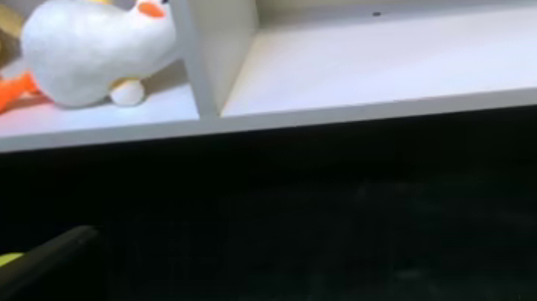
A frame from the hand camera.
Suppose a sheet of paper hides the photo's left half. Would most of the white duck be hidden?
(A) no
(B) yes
(B)
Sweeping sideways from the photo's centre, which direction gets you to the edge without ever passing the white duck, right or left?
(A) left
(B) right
(B)
